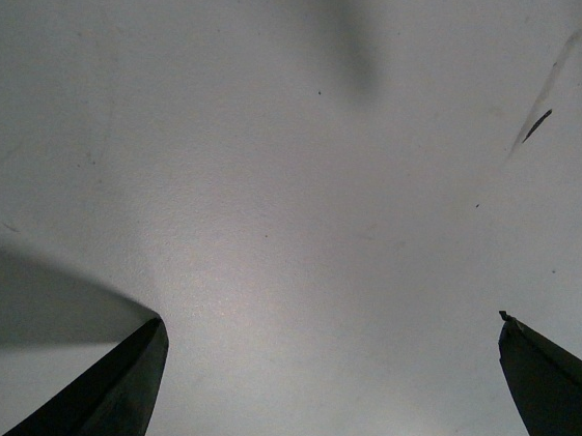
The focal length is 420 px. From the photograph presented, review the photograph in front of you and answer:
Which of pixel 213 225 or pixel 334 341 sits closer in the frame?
pixel 213 225

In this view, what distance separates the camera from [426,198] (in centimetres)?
13.7

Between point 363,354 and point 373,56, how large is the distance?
117 millimetres

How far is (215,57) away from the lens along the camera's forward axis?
0.255 ft

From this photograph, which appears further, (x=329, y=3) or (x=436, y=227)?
(x=436, y=227)

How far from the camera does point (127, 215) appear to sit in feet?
0.274

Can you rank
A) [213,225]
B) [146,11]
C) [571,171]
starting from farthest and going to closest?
1. [571,171]
2. [213,225]
3. [146,11]

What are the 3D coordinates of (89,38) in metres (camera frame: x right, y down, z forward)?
(-0.032, -0.028, 0.066)

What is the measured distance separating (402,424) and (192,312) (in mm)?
195

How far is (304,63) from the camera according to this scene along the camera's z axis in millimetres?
89

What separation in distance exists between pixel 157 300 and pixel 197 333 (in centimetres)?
1.8

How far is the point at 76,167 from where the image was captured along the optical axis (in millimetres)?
74

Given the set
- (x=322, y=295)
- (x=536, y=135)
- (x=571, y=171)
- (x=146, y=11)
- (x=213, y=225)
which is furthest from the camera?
(x=571, y=171)

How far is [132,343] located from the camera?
0.272 ft

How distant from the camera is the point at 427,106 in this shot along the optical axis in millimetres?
116

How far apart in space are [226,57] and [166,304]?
0.192 feet

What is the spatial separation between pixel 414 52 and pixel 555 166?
0.361 ft

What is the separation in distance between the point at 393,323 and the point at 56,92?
0.473ft

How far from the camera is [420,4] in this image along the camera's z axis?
9.7 cm

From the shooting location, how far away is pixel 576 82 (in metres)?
0.151

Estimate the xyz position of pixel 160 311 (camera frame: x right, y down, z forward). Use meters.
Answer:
(-0.032, 0.023, 0.100)

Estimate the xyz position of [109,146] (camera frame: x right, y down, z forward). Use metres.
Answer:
(-0.033, -0.013, 0.075)
